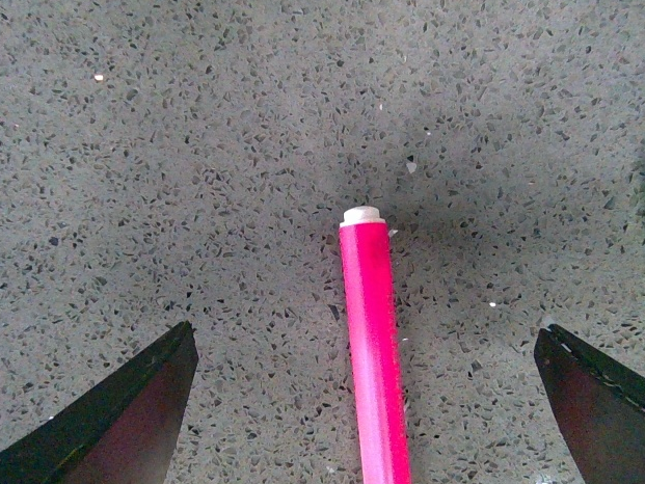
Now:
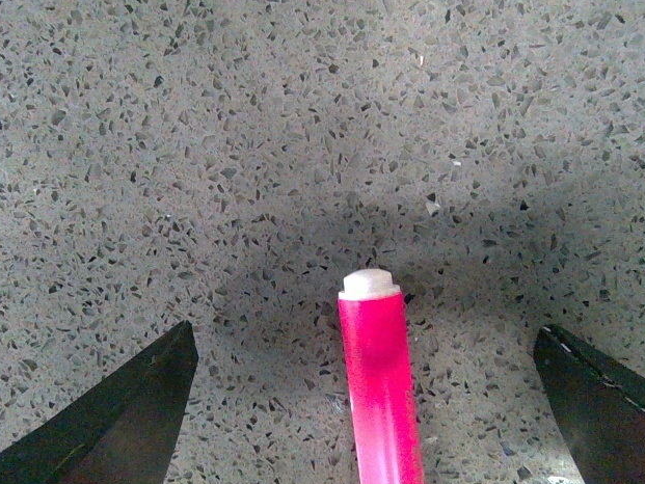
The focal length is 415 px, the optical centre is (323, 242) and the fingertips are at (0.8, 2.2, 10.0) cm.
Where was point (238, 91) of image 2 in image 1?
[269, 78]
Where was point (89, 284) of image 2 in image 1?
[150, 219]
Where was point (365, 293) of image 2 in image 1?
[359, 219]
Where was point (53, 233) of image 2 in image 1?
[123, 180]
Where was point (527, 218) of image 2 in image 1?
[480, 175]
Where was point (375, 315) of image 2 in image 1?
[365, 236]
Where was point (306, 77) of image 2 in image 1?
[320, 69]
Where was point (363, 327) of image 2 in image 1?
[357, 244]
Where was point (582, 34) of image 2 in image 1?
[522, 43]
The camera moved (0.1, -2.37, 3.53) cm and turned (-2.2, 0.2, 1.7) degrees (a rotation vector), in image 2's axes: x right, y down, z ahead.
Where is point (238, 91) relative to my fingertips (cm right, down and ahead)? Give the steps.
Same point in image 1: (269, 78)
Lens distortion: small
Without the rotation = (269, 78) rotated by (2.2, -0.2, -1.7) degrees = (261, 61)
Disparity in y = 61 − 91 = -30 px
Pixels from centre = 61 − 242 = -181 px
Depth = (focal length × move down − pixels from centre × move ahead) ÷ disparity = (415 × (-2.37) − (-181) × 3.53) ÷ (-30) = (-983.55 − (-638.93)) ÷ (-30) = -344.62 ÷ (-30) = 11.5 cm
Right of the camera = (x − centre x) × depth ÷ focal length = (238 − 323) × 11.5 ÷ 415 = -2.4 cm
Down from the camera = (y − centre y) × depth ÷ focal length = (91 − 242) × 11.5 ÷ 415 = -4.2 cm
Offset = (right, down, depth) − fingertips = (-2.4, -4.2, 11.5) − (0.8, 2.2, 10.0) = (-3.2, -6.4, 1.5) cm
Between the fingers? no
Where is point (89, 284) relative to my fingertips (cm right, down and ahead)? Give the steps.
Same point in image 1: (150, 219)
Lens distortion: small
Without the rotation = (150, 219) rotated by (2.2, -0.2, -1.7) degrees = (147, 208)
Disparity in y = 208 − 284 = -76 px
Pixels from centre = 208 − 242 = -34 px
Depth = (focal length × move down − pixels from centre × move ahead) ÷ disparity = (415 × (-2.37) − (-34) × 3.53) ÷ (-76) = (-983.55 − (-120.02)) ÷ (-76) = -863.53 ÷ (-76) = 11.4 cm
Right of the camera = (x − centre x) × depth ÷ focal length = (89 − 323) × 11.4 ÷ 415 = -6.4 cm
Down from the camera = (y − centre y) × depth ÷ focal length = (284 − 242) × 11.4 ÷ 415 = 1.2 cm
Offset = (right, down, depth) − fingertips = (-6.4, 1.2, 11.4) − (0.8, 2.2, 10.0) = (-7.2, -1.0, 1.4) cm
Between the fingers? no
